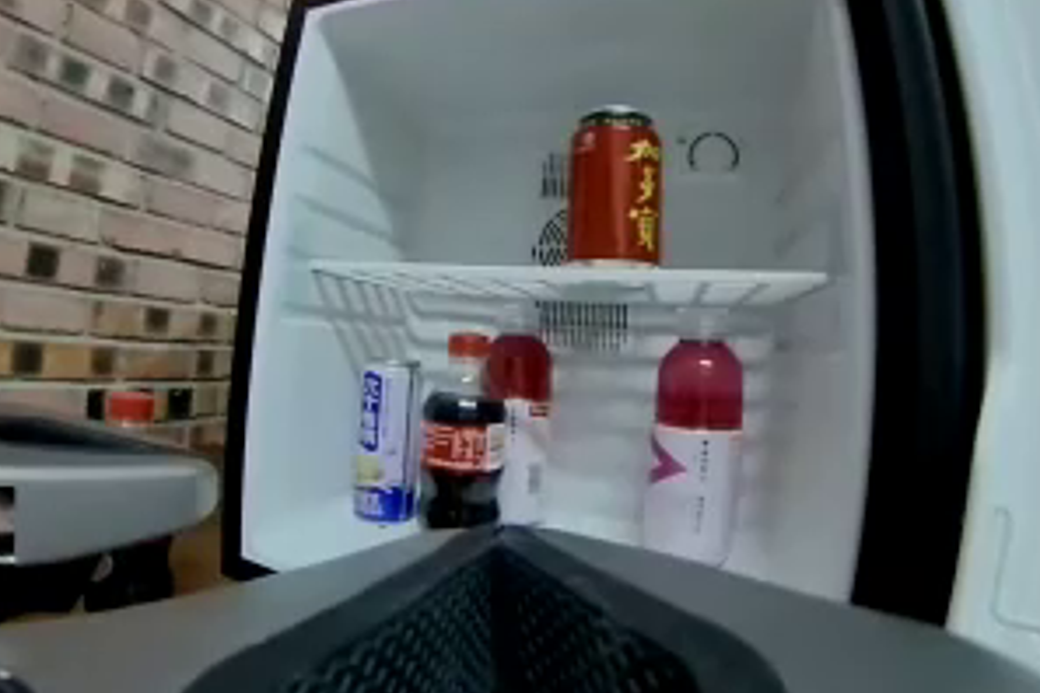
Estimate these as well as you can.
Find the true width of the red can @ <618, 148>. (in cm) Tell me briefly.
Maybe 6 cm.
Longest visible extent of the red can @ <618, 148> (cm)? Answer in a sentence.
It's 11 cm long.
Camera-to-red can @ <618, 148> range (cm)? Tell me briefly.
34 cm or so.
